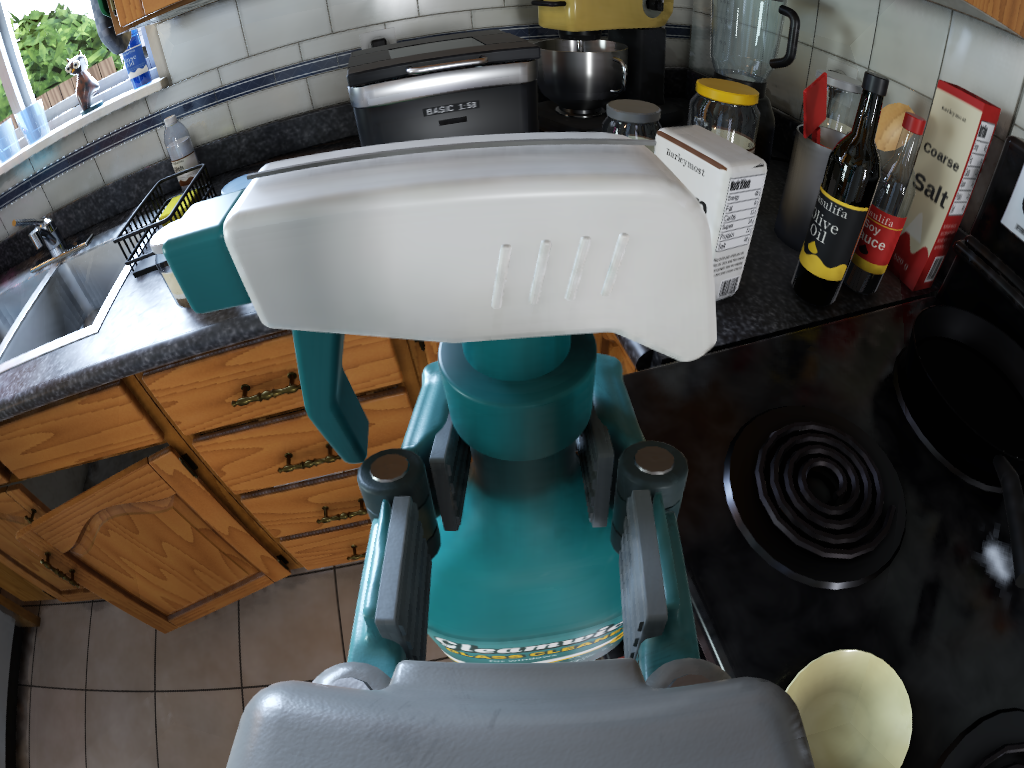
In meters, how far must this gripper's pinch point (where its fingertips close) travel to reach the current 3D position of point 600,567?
0.060

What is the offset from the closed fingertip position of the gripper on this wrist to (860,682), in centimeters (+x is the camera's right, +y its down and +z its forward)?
(25.2, 20.8, 12.1)

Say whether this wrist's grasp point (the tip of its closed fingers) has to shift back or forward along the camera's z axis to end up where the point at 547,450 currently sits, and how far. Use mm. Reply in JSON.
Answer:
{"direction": "back", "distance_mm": 32}

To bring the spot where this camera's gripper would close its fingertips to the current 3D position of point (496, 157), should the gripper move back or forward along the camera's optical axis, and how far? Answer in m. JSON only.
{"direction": "back", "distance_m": 0.066}

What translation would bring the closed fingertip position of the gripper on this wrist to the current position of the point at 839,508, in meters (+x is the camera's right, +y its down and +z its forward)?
(0.274, 0.095, 0.216)

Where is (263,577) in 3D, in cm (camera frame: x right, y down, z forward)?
(-63.3, 49.3, 110.3)

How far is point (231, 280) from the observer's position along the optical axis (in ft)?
0.237

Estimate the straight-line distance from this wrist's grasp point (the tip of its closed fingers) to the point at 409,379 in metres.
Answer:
0.699

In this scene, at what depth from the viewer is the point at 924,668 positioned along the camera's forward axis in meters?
0.256

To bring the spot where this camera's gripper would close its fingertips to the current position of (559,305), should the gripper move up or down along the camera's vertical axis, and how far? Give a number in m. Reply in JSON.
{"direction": "up", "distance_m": 0.023}

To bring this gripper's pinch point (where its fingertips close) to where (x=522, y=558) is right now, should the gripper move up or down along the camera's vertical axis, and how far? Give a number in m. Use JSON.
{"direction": "down", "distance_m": 0.039}

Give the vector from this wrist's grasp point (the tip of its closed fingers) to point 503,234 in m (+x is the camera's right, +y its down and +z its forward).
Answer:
(-0.004, -0.032, -0.066)

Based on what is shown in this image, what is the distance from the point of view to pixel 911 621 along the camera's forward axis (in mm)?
285

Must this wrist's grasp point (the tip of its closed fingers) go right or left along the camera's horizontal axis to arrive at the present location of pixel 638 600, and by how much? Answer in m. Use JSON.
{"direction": "right", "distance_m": 0.018}

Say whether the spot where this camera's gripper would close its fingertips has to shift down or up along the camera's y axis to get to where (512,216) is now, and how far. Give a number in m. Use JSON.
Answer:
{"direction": "up", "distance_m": 0.034}

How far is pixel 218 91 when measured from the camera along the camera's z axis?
886 millimetres

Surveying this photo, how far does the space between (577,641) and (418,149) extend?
0.194 metres

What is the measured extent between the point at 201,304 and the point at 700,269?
0.086 metres

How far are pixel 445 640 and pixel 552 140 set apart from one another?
0.185m

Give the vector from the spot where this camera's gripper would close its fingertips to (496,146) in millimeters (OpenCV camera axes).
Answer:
(-5, -47, -65)
